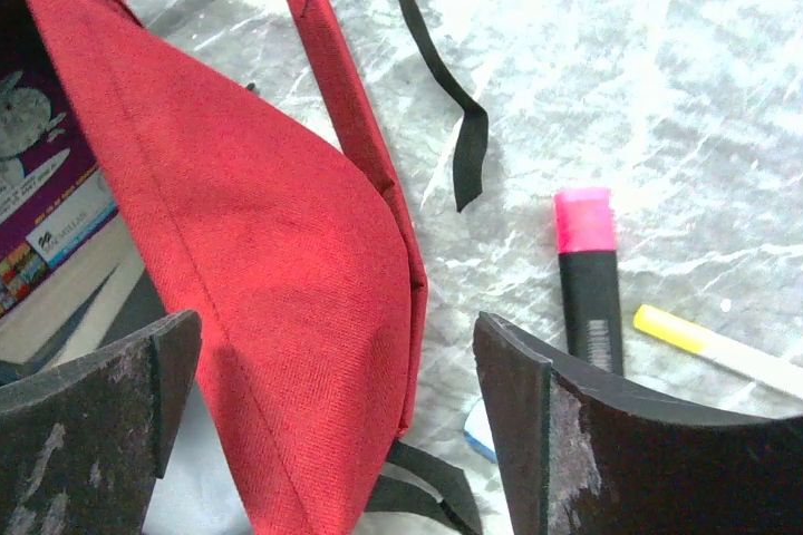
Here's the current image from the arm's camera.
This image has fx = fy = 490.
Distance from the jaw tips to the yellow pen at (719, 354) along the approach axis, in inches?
1.3
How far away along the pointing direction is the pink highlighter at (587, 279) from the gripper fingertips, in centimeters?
6.7
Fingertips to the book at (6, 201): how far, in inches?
8.8
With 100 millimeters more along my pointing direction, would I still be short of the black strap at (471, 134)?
yes
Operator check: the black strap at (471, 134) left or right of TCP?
right
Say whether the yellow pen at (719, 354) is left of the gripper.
no
